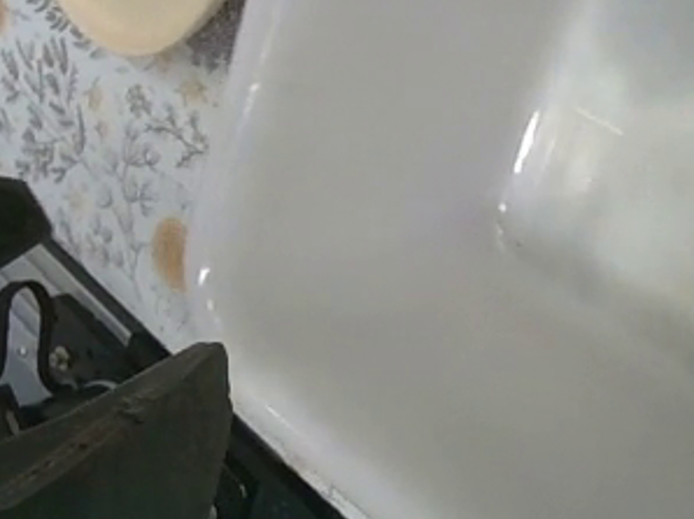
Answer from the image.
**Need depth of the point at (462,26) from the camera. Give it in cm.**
Roughly 29.5 centimeters.

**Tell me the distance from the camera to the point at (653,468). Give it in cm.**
Roughly 28.1 centimeters.

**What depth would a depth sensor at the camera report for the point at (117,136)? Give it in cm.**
Roughly 54.1 centimeters.

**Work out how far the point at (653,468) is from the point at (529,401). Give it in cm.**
Roughly 4.6 centimeters.

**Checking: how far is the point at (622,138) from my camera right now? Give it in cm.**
Roughly 32.2 centimeters.

